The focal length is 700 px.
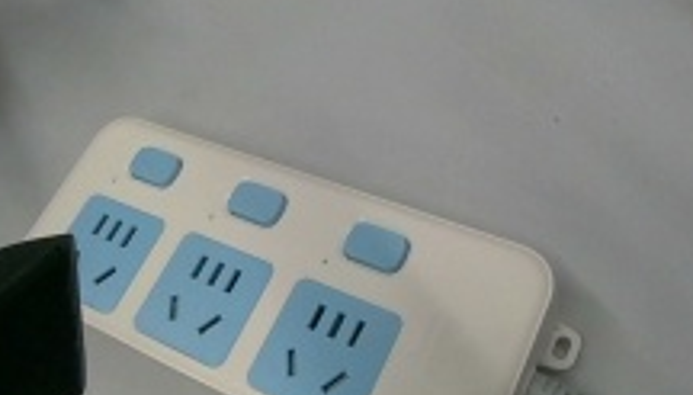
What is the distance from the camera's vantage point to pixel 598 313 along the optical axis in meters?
0.21

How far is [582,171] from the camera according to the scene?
0.23 m

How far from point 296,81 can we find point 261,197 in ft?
0.25

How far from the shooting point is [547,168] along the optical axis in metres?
0.23

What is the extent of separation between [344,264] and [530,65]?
109mm

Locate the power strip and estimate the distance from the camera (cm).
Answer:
(306, 316), 19.5 cm

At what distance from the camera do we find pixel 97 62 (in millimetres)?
313

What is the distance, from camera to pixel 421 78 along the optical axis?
10.36 inches

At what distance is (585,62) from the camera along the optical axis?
249 millimetres

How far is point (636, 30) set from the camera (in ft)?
0.82

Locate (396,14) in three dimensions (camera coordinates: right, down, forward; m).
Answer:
(0.020, -0.073, 0.281)

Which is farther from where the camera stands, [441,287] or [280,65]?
[280,65]

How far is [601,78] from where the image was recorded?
0.799 ft

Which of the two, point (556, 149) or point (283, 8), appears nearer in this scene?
point (556, 149)

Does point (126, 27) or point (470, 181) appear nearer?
point (470, 181)

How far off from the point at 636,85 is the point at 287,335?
0.15 meters

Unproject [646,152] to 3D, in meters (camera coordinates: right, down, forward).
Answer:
(0.097, -0.015, 0.226)

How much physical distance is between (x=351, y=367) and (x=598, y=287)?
0.263 feet
